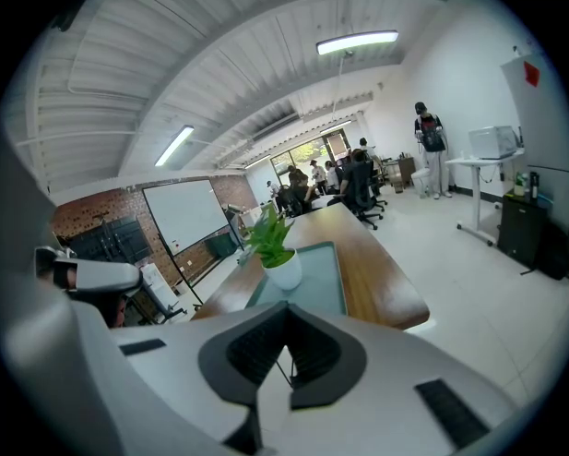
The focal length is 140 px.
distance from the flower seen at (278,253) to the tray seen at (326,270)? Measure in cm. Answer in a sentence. Going straight from the flower seen at (278,253) to the tray seen at (326,270) covers 15.0 cm.
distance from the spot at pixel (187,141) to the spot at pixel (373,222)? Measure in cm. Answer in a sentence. Going straight from the spot at pixel (187,141) to the spot at pixel (373,222) covers 361.6 cm.
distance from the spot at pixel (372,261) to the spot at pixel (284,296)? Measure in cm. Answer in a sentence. Going straight from the spot at pixel (372,261) to the spot at pixel (284,296) covers 25.1 cm.
